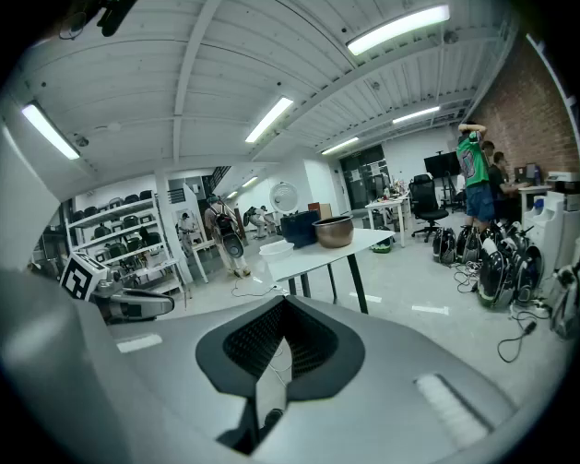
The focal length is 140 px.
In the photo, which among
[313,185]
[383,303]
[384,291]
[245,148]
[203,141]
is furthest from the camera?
[313,185]

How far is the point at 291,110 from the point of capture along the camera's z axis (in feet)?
7.219

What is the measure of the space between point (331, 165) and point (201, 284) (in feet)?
17.756

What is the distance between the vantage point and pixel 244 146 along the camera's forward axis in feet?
10.454

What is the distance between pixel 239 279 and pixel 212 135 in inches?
116.24

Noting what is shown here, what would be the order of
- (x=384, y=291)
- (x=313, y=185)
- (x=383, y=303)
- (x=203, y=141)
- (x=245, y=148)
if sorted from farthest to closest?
(x=313, y=185) > (x=245, y=148) > (x=203, y=141) > (x=384, y=291) > (x=383, y=303)

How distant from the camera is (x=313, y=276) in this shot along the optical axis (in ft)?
6.389

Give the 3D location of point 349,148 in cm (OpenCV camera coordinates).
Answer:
(214.9, -299.2, 439.3)

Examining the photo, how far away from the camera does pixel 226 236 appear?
7.235ft

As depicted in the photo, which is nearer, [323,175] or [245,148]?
[245,148]

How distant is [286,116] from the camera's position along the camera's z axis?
2.367 metres

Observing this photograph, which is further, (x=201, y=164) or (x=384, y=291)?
(x=201, y=164)

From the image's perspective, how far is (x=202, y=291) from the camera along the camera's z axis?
2128 mm

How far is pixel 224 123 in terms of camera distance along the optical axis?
207.7 cm

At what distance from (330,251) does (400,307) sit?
0.966 metres

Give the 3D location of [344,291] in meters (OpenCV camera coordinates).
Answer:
(0.598, 0.661, 1.422)

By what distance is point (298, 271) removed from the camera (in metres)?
0.560

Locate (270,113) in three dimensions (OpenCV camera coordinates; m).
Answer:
(-0.282, -1.757, 1.691)

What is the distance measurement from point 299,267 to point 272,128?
323.3cm

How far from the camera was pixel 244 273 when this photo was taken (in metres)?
2.498

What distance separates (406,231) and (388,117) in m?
2.856

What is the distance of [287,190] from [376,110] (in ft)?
11.600

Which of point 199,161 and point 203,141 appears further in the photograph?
point 199,161
